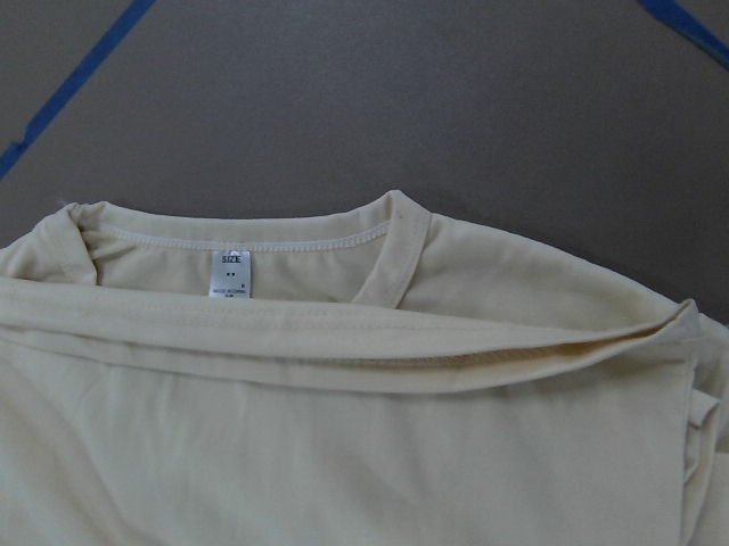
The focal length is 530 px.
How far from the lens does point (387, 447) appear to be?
23.9 cm

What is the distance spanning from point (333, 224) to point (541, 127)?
0.102 metres

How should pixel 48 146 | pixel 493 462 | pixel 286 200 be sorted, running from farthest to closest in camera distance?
pixel 48 146 > pixel 286 200 > pixel 493 462

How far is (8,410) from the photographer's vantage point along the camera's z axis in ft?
0.945

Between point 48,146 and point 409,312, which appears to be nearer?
point 409,312

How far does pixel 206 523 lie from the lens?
10.10 inches

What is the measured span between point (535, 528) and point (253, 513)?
0.424 ft

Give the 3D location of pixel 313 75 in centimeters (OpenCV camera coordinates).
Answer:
(-2.5, -9.5, 25.6)

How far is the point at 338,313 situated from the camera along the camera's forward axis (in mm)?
238

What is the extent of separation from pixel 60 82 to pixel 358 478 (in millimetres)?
260

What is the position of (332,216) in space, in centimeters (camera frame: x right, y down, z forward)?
(-1.6, -2.6, 24.8)

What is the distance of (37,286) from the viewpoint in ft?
0.931

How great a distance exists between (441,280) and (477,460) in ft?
0.263

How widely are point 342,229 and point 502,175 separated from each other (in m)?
0.077

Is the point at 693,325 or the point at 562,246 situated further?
the point at 562,246

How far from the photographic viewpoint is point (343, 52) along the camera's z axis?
0.828 ft

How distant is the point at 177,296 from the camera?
26.0cm

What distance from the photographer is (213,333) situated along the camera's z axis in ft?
0.832

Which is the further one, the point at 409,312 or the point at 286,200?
the point at 286,200

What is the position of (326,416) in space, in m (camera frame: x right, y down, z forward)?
(-0.019, 0.068, 0.247)

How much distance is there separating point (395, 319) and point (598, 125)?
12.0 cm

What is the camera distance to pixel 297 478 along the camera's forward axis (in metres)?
0.247

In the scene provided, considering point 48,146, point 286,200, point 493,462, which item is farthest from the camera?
point 48,146
